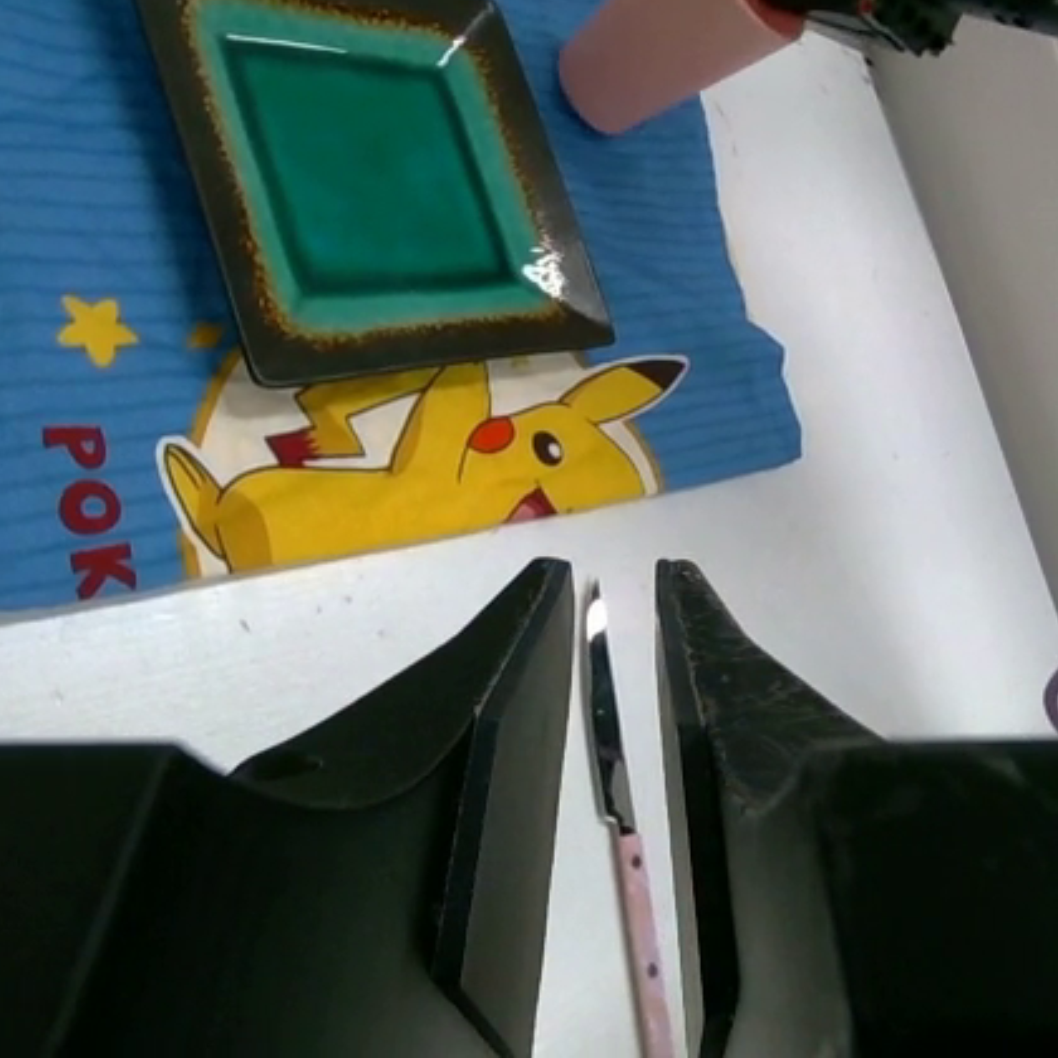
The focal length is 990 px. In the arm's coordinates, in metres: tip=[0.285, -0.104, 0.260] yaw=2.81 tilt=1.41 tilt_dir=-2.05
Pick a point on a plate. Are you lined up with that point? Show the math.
Plate: at (364, 154)
Spot straight below the gripper: (115, 778)
Error right in the image: about 0.042 m
Error up in the image: about 0.285 m
Image right, in the arm's axes = (cos(yaw), sin(yaw)) = (cos(2.81), sin(2.81)) = (-0.946, 0.326)
Image up, in the arm's axes = (-sin(yaw), cos(yaw)) = (-0.326, -0.946)
Move = error right * image right + error up * image up = 0.042 * (-0.946, 0.326) + 0.285 * (-0.326, -0.946) = (-0.133, -0.256) m
Target = tip + move = (0.285, -0.104) + (-0.133, -0.256) = (0.152, -0.360) m
Length of the move = sqrt((-0.133)^2 + (-0.256)^2) = 0.288 m
Lined up (within 0.02 m)? 0.288 >= 0.02, so no
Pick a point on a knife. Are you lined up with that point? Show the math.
Knife: at (610, 756)
Spot straight below the gripper: (115, 778)
Error right in the image: about 0.211 m
Error up in the image: about 0.032 m
Image right, in the arm's axes = (cos(yaw), sin(yaw)) = (cos(2.81), sin(2.81)) = (-0.946, 0.326)
Image up, in the arm's axes = (-sin(yaw), cos(yaw)) = (-0.326, -0.946)
Move = error right * image right + error up * image up = 0.211 * (-0.946, 0.326) + 0.032 * (-0.326, -0.946) = (-0.210, 0.039) m
Target = tip + move = (0.285, -0.104) + (-0.210, 0.039) = (0.075, -0.065) m
Length of the move = sqrt((-0.210)^2 + 0.039^2) = 0.214 m
Lined up (within 0.02 m)? 0.214 >= 0.02, so no
